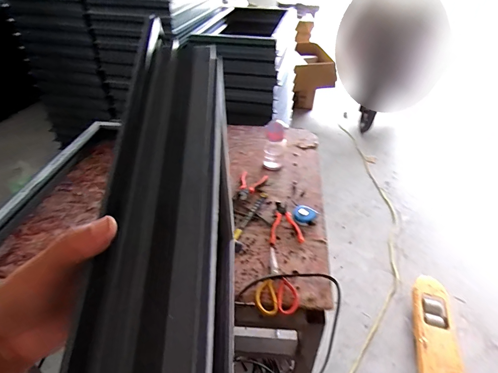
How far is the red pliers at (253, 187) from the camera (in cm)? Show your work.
Edges: (246, 171), (241, 200)
Actual size across the line of sight ≈ 10.3 cm
Apparent size = √((246 − 241)² + (200 − 171)²) = 29 px
Focal length ≈ 330 px
Distance from the camera = focal length × actual size ÷ apparent size = 330 × 10.3 ÷ 29 = 117.2 cm
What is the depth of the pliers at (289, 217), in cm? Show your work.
Edges: (275, 201), (275, 243)
Actual size across the line of sight ≈ 13.1 cm
Apparent size = 243 − 201 = 42 px
Distance from the camera = focal length × actual size ÷ apparent size = 330 × 13.1 ÷ 42 = 102.9 cm
